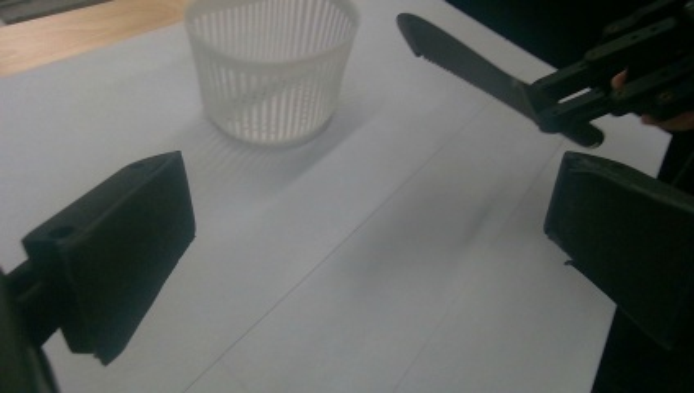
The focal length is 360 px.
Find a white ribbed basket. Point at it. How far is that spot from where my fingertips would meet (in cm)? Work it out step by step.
Where the fingertips would meet: pixel (362, 181), depth ~ 10.8 cm
White ribbed basket: pixel (270, 45), depth ~ 33.4 cm
Ahead = object depth - fingertip depth = 33.4 - 10.8 = 22.6 cm
Right of the fingertips ~ -7.7 cm
Down from the fingertips ~ -13.9 cm
Total distance = sqrt(ahead**2 + right**2 + down**2) = sqrt(22.6**2 + (-7.7)**2 + (-13.9)**2) = 27.6 cm
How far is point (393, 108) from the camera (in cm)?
37.8
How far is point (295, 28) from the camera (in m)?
0.333
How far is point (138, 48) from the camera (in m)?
0.348
